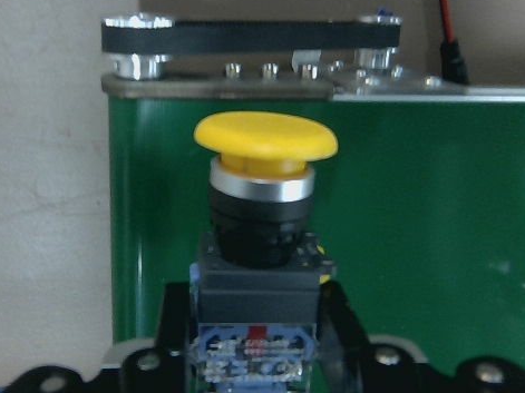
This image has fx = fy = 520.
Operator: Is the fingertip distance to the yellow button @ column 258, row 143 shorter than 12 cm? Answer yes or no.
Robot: yes
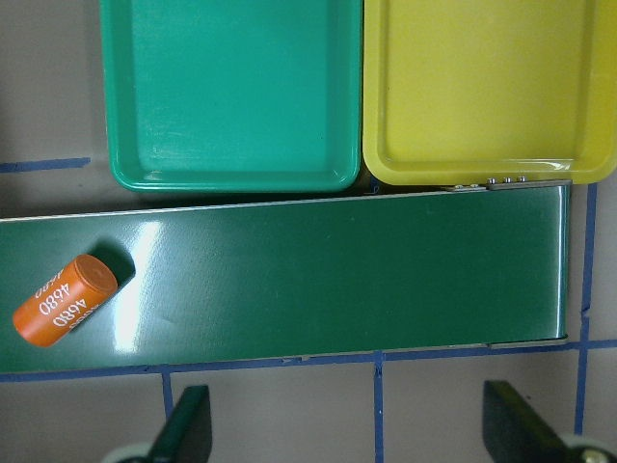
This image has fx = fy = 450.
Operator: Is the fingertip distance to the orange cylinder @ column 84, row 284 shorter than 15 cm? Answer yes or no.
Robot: no
